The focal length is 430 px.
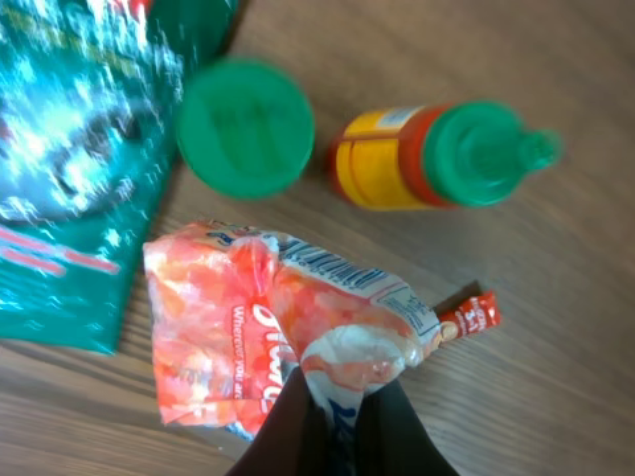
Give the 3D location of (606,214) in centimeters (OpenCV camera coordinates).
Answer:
(25.5, -2.0, 36.2)

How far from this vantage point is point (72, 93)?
250 mm

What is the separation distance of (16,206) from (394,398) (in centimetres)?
26.1

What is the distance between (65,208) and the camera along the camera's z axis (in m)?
0.259

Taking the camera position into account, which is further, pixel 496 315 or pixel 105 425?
pixel 496 315

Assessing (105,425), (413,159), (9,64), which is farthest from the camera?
(105,425)

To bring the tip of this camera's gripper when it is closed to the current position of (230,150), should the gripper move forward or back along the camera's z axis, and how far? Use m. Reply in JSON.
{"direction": "forward", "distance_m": 0.113}

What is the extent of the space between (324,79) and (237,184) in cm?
12.7

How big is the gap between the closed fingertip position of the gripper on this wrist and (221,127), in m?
0.149

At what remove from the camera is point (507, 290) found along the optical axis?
1.148 ft

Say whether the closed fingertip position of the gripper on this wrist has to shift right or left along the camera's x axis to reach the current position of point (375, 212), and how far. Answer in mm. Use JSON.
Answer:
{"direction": "right", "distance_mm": 38}

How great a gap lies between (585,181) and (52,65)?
1.295 feet

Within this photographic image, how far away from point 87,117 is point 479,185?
221 millimetres

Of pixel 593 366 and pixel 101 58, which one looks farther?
pixel 593 366

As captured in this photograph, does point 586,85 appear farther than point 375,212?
Yes

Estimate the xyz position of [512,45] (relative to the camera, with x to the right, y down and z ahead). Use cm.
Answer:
(15.1, -14.9, 32.2)

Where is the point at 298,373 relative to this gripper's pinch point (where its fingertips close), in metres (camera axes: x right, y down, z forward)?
(-0.008, -0.006, -0.007)

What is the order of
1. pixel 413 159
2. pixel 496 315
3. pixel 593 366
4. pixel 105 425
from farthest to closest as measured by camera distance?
pixel 593 366 → pixel 496 315 → pixel 105 425 → pixel 413 159

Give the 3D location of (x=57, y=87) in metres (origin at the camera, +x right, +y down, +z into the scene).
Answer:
(-0.146, -0.085, 0.249)

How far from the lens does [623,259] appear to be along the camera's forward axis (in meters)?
0.374

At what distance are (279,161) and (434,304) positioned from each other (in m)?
0.190

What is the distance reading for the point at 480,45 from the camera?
317 mm

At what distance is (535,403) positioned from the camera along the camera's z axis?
373 mm

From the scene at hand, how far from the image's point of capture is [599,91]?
0.345m

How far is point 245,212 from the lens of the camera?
29.7 centimetres

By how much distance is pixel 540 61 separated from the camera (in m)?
0.329

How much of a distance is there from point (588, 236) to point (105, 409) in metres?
0.402
